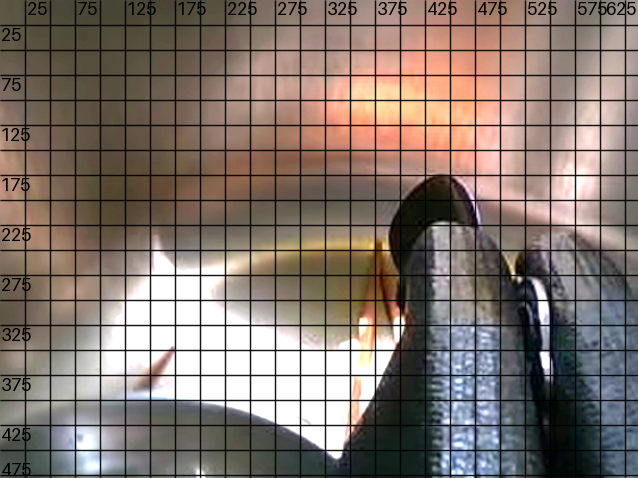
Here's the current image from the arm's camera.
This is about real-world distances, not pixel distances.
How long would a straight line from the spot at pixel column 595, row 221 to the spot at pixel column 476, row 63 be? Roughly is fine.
About 4 inches
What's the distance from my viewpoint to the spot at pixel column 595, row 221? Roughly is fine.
About 17 inches
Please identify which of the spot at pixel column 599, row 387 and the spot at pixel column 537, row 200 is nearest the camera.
The spot at pixel column 599, row 387
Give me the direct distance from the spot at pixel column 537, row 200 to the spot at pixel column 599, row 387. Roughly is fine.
About 15 inches
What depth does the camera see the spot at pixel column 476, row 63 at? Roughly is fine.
About 15 inches
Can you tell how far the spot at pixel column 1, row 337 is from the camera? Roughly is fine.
About 14 inches
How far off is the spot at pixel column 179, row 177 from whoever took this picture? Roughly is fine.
About 15 inches
